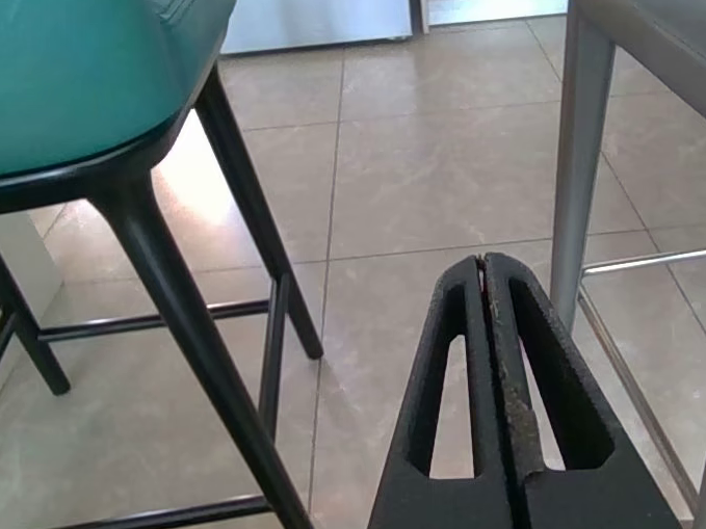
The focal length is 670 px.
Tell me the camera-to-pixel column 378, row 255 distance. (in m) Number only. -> 1.289
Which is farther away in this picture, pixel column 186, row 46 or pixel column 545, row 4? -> pixel column 545, row 4
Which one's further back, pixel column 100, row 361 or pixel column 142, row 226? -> pixel column 100, row 361
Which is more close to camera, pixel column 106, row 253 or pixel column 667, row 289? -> pixel column 667, row 289
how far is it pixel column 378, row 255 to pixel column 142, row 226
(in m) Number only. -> 0.770
